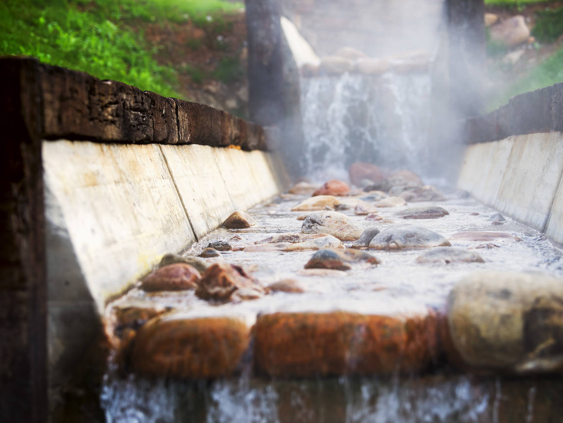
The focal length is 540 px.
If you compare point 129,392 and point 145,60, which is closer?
point 129,392

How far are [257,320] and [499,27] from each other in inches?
457

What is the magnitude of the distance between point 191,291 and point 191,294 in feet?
0.14

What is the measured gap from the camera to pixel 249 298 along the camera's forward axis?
2.01m

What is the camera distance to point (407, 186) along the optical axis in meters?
6.72

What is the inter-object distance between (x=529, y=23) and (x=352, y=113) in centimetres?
441

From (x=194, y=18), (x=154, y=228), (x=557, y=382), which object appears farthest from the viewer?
(x=194, y=18)

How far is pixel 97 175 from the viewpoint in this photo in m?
2.18

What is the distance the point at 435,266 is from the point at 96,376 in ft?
4.85

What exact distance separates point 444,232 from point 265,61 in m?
6.85

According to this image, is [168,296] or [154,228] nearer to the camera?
[168,296]

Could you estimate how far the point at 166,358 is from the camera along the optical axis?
172cm

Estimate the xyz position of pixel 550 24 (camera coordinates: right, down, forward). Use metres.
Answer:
(5.53, -3.83, 10.99)

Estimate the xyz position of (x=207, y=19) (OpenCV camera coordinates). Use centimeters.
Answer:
(-165, -430, 1222)

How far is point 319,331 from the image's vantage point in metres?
1.71

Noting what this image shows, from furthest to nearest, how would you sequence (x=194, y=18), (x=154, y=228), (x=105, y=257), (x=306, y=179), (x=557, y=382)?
(x=194, y=18) → (x=306, y=179) → (x=154, y=228) → (x=105, y=257) → (x=557, y=382)

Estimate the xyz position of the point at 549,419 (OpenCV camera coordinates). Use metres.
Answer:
(0.82, 0.64, 1.64)

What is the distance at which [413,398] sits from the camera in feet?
5.42

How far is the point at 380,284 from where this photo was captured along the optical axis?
2.15 metres

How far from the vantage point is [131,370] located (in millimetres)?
1753

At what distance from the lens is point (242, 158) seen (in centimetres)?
578

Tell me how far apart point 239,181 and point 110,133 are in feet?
9.62

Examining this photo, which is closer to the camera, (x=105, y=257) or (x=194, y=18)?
(x=105, y=257)
